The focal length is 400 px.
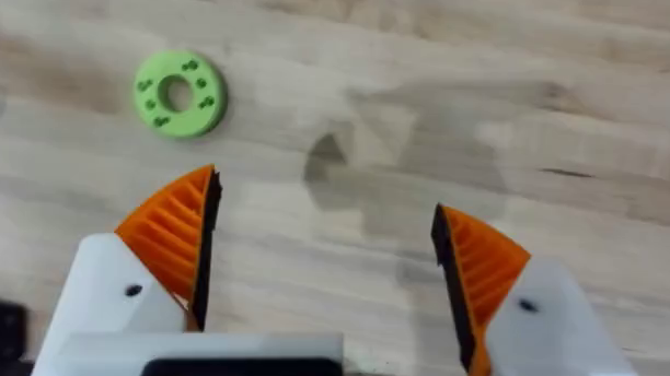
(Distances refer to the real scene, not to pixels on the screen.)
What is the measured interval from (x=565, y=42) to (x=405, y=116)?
167 millimetres

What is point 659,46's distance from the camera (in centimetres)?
37.7

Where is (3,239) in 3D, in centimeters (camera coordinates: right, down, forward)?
(-37.9, 6.0, 46.2)

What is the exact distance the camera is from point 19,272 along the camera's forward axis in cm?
46.9

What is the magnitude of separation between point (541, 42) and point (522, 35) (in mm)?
19

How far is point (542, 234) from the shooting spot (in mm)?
417

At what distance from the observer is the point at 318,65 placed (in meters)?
0.402

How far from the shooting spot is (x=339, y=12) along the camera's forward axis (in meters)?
0.392

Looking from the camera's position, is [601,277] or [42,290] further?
[42,290]

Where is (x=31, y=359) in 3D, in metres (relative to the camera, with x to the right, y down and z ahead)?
(-0.362, 0.204, 0.483)

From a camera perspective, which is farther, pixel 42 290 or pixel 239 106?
pixel 42 290

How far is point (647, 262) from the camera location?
414mm

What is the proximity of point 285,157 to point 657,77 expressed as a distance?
1.226 feet

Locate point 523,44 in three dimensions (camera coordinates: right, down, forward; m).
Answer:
(0.184, -0.140, 0.386)

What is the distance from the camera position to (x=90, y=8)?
16.00 inches

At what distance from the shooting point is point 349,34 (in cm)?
39.5

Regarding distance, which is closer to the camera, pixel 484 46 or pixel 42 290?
pixel 484 46

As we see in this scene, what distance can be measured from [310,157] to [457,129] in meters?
0.153

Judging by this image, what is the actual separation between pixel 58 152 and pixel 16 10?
15.0 cm

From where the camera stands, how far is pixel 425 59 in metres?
0.394

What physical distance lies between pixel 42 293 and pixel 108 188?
0.158 meters
